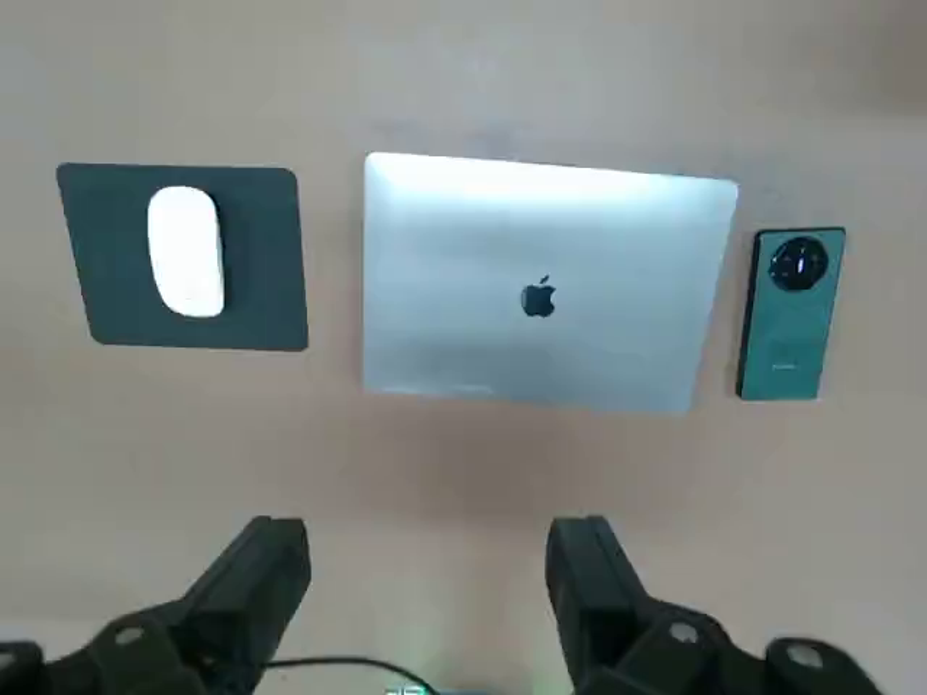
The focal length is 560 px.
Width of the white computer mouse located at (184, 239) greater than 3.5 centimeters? yep
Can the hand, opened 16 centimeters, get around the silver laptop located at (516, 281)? nope
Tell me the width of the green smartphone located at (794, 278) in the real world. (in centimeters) Approximately 7.5 centimeters.
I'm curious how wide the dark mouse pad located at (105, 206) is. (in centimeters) I'd say 21.0 centimeters.
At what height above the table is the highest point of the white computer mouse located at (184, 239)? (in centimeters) Its top is 1.5 centimeters up.
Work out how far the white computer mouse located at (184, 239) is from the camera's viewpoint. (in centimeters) I'd estimate 47.8 centimeters.
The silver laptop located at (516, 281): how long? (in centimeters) Somewhere around 30.4 centimeters.
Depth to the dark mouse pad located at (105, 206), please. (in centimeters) Estimated at 48.5 centimeters.
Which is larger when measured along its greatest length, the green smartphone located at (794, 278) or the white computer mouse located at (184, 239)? the green smartphone
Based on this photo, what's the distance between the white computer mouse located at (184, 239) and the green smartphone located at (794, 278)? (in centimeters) Straight line: 52.6 centimeters.
